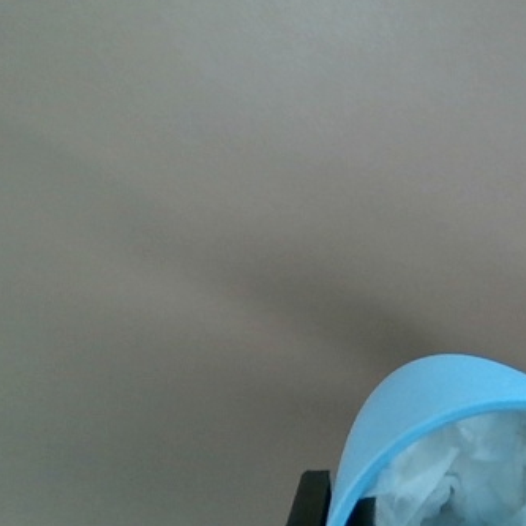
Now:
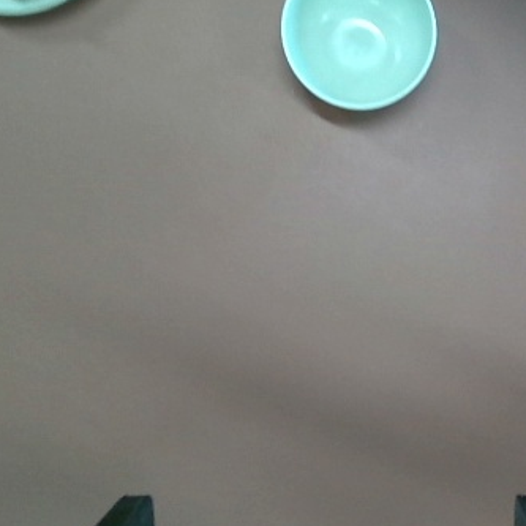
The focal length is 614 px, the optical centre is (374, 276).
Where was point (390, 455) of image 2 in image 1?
[166, 279]
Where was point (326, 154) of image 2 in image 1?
out of view
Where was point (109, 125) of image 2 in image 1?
out of view
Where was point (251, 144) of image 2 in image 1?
out of view
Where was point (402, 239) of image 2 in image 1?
out of view
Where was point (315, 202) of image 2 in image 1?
out of view
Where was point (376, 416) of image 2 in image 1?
[139, 220]
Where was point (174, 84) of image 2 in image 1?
out of view
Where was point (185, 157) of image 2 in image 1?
out of view
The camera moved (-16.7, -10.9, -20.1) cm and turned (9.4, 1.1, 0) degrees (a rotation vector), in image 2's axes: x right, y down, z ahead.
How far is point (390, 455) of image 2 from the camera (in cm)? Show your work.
Match in image 1: (166, 279)
Lens distortion: small
Corrected for the turn = (166, 279) rotated by (-9.4, -1.1, 0) degrees = (150, 381)
Parallax in x = 150 − 390 = -240 px
Pixels from centre = 150 − 374 = -224 px
Depth = (focal length × move right − pixels from centre × move ahead) / parallax = (614 × (-16.7) − (-224) × (-20.1)) / (-240) = (-10253.8 − 4502.4) / (-240) = -14756.2 / (-240) = 61.5 cm
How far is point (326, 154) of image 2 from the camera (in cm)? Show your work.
Match in image 1: out of view, so can't triangulate
Depth ≈ 58.8 cm
